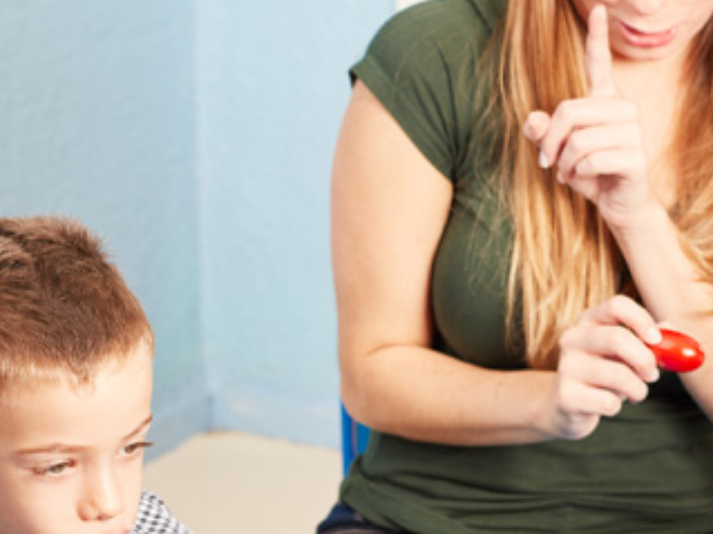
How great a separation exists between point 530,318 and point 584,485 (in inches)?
7.0

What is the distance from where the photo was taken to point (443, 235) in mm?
1921

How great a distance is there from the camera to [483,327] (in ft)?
6.22

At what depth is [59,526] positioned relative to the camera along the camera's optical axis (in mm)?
1402

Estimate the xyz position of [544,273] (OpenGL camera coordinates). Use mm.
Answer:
(177, -6, -1844)

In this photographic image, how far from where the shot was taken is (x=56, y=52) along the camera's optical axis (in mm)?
3496

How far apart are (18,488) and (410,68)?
26.5 inches

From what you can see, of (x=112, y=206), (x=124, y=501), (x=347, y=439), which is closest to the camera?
(x=124, y=501)

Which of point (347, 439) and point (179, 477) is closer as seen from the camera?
point (347, 439)

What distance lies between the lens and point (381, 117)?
190 centimetres

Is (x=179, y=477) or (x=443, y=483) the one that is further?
(x=179, y=477)

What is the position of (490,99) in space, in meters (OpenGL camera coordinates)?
(0.13, 0.16, -1.89)

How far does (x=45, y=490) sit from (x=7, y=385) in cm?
8

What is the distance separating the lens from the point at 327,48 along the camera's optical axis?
376 cm

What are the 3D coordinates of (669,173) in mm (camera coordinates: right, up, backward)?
(303, 91, -1892)

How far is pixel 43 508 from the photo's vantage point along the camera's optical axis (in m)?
1.40

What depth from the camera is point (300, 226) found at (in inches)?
152

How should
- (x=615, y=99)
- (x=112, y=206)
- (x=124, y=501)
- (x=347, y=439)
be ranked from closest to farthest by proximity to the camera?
1. (x=124, y=501)
2. (x=615, y=99)
3. (x=347, y=439)
4. (x=112, y=206)

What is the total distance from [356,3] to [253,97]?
296 mm

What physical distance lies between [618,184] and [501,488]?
1.09ft

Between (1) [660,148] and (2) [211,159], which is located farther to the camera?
(2) [211,159]

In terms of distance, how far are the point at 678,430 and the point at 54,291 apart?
2.38 feet

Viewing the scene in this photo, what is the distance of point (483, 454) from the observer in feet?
6.21
